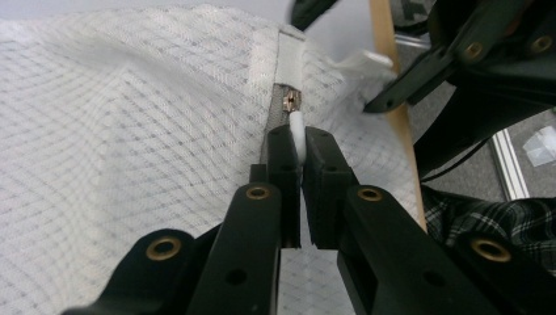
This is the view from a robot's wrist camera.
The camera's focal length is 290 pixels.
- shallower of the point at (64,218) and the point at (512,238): The point at (64,218)
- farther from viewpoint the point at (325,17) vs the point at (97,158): The point at (325,17)
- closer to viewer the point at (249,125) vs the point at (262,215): The point at (262,215)
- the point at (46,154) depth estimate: 15 cm
